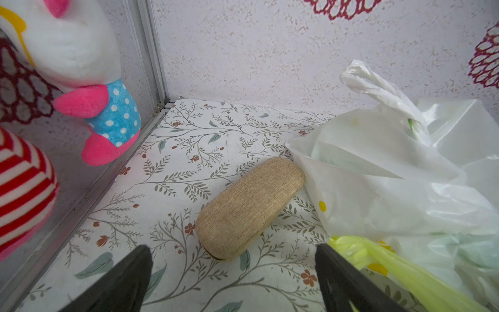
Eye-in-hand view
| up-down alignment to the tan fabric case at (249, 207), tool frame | 41 millimeters down |
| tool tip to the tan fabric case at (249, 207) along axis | 76 millimeters |
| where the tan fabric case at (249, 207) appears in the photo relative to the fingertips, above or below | above |
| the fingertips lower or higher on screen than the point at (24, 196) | lower |
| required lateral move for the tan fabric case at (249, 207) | right |
